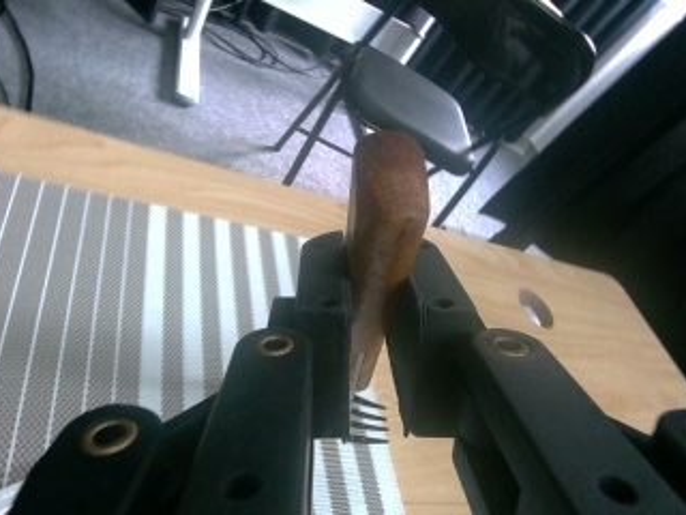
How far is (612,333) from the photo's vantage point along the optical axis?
1.842ft

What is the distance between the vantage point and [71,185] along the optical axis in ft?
0.930

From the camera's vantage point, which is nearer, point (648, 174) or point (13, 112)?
point (13, 112)

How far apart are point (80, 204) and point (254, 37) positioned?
73.22 inches

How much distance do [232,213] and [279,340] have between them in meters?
0.286

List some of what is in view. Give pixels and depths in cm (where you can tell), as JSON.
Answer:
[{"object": "handle", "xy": [386, 226], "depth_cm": 7.8}, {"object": "metal prongs", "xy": [365, 419]}]

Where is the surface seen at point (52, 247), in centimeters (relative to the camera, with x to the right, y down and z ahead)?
(-16.2, -0.5, 25.1)

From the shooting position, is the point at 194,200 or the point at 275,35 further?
the point at 275,35

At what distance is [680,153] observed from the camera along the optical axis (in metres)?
1.383

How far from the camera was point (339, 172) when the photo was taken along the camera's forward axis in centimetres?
162.1

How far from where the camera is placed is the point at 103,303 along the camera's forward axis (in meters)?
0.247

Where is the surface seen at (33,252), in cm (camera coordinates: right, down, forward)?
(-16.8, -0.3, 24.3)

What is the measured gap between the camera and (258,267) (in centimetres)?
32.5

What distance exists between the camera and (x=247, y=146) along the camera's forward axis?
4.715 feet

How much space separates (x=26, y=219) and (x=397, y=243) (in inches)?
10.06

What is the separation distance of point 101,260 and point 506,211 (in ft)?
4.861

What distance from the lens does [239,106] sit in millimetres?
1552

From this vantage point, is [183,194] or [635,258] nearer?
[183,194]
